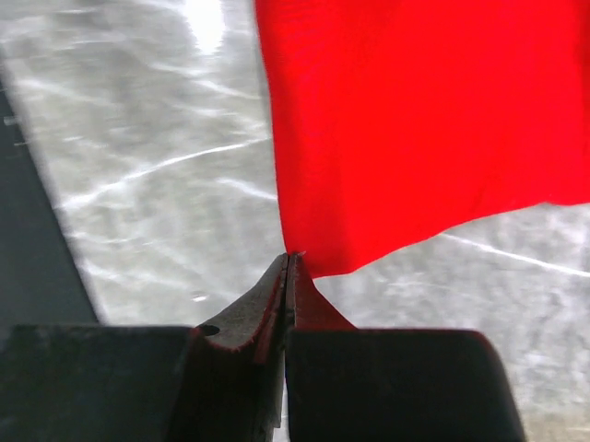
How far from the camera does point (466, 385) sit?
0.100ft

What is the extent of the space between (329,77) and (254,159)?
6.0 centimetres

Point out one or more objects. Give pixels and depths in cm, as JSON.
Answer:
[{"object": "red t-shirt", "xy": [423, 121], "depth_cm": 19.1}]

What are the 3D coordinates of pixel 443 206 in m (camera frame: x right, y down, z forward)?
(0.082, -0.007, 0.209)

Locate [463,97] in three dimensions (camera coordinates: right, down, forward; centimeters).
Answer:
(8.3, -6.3, 18.5)

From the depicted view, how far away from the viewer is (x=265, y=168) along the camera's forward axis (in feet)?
0.679

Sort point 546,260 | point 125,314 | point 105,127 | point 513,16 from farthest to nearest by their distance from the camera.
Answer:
1. point 125,314
2. point 546,260
3. point 105,127
4. point 513,16

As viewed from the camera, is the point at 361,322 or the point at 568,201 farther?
the point at 361,322

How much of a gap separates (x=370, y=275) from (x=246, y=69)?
0.141 meters

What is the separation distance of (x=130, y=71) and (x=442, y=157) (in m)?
0.174

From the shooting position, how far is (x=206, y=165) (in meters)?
0.207

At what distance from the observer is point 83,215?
22.1 cm

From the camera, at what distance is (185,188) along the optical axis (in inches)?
8.37

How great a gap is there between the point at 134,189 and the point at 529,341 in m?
0.276

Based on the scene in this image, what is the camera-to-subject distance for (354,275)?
0.230 m

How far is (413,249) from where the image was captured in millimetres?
222

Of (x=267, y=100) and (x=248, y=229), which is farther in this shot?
(x=248, y=229)

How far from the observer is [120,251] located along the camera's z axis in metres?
0.229
